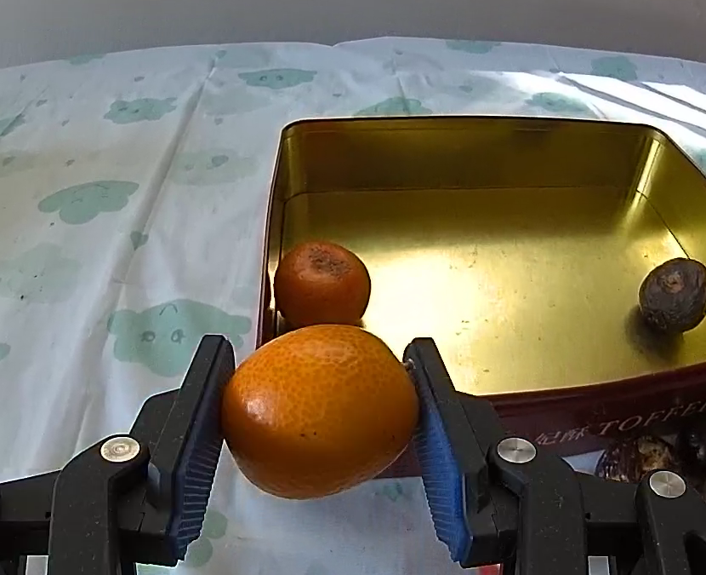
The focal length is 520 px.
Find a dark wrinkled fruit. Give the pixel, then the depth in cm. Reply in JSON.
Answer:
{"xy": [676, 295], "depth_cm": 21.7}

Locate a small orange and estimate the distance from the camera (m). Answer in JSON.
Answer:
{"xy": [321, 283], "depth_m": 0.214}

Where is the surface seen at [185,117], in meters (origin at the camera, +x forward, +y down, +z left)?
(0.374, -0.129, 0.129)

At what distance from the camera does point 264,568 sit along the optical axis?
159mm

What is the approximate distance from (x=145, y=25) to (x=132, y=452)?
26.00 inches

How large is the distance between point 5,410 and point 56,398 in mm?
27

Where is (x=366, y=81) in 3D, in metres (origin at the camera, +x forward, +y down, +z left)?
(0.418, -0.173, -0.013)

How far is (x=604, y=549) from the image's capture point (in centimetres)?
7.0

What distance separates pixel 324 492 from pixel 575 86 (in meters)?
0.45

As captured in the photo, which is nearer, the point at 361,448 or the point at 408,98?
the point at 361,448

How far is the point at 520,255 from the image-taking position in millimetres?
270

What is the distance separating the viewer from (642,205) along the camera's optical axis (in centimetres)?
29.9

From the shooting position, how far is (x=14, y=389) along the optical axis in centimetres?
19.9

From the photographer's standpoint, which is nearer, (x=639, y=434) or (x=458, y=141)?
(x=639, y=434)

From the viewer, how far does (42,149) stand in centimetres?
34.6

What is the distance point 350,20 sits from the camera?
586mm

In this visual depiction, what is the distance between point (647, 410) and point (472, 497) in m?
0.13

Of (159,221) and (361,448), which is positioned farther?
(159,221)

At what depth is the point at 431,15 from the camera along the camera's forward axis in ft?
1.91
